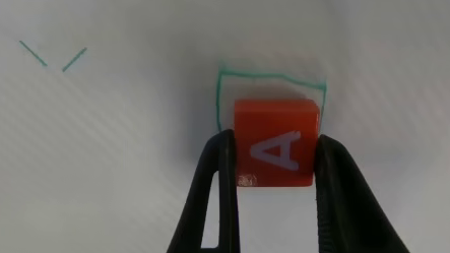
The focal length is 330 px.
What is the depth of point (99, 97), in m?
0.124
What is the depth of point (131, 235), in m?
0.152
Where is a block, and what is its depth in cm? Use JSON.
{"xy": [276, 123], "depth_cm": 11.3}
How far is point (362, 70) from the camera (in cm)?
12.0
